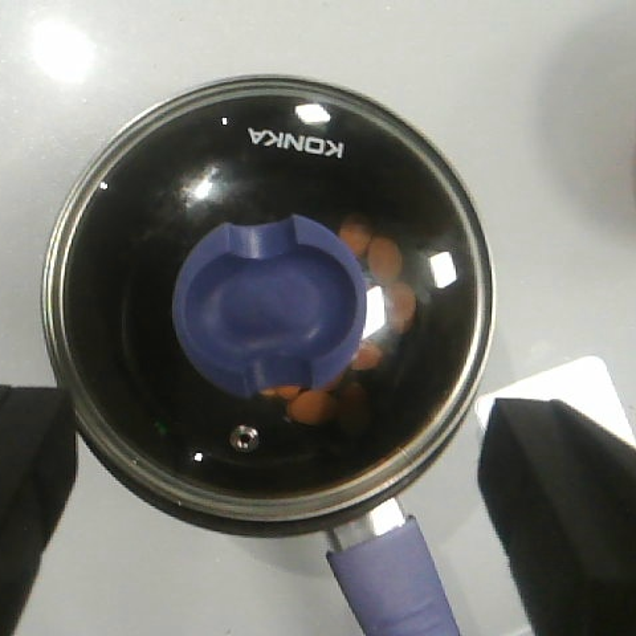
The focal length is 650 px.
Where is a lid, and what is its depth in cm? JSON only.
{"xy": [195, 310], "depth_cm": 21.0}
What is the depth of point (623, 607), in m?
0.072
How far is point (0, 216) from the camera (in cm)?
34.8
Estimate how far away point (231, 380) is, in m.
0.211
